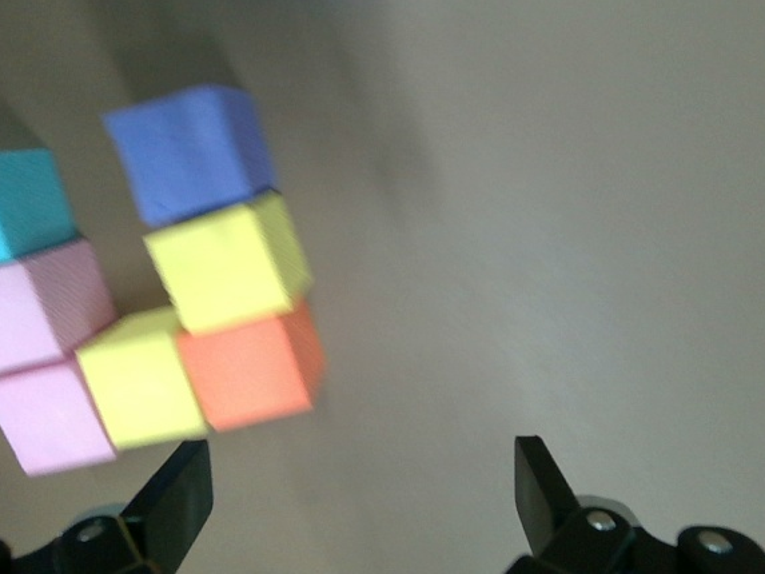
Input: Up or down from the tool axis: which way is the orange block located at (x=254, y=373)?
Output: down
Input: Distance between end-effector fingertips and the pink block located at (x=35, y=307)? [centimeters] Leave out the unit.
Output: 24.1
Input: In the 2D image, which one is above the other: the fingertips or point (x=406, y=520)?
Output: the fingertips
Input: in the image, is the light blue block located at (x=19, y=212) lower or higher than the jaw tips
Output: higher
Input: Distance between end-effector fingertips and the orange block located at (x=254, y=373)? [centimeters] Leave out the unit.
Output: 15.6
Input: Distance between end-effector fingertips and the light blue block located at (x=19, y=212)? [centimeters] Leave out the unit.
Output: 26.8
